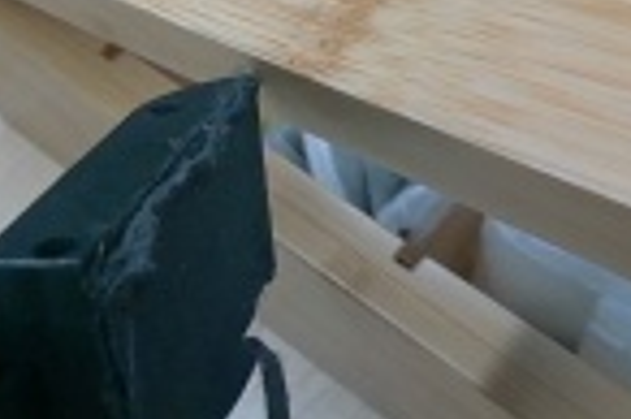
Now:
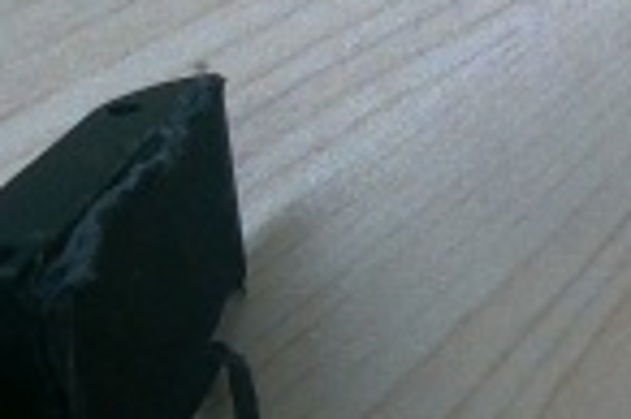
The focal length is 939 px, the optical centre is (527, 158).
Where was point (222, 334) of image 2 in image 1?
on the gripper
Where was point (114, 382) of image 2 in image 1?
on the gripper
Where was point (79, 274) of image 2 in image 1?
on the gripper
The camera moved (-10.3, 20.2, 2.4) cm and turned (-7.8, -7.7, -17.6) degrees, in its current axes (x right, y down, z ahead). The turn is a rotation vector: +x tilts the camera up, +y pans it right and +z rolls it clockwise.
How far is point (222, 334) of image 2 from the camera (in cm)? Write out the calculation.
In image 1: it moves with the camera, so can't triangulate
Depth by eye: about 9.9 cm
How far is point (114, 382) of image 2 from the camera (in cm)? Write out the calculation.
In image 1: it moves with the camera, so can't triangulate
Depth by eye: about 6.8 cm
